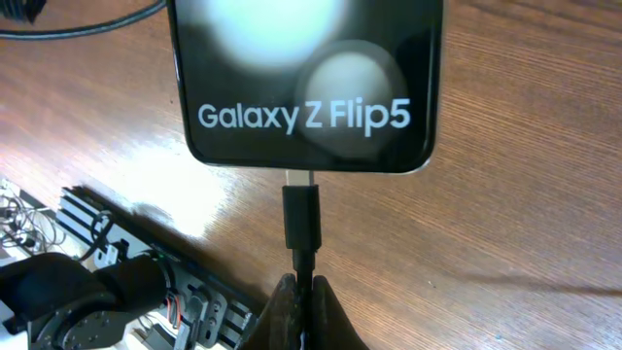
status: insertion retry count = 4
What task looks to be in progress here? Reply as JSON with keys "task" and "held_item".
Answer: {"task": "plugging a connector into a phone-like device", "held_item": "black cable connector with a silver tip"}
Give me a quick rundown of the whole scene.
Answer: A glossy black device labelled "Galaxy Z Flip5" is at the top, over a brown wood-grain surface. Black gripper fingers at the bottom hold a black connector whose silver tip is at the device's lower edge. Dark hardware with wires is at the lower left, and a black cable runs through the top left corner.
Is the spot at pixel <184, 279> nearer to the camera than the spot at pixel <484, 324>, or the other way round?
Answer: The spot at pixel <484, 324>
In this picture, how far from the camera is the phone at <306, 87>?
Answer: 0.078 metres
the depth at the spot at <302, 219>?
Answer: 0.087 metres
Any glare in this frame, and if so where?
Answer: Yes, on the black device and the wood surface
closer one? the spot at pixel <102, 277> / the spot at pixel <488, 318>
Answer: The spot at pixel <488, 318>
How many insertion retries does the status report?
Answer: The status reports 4 insertion retries.
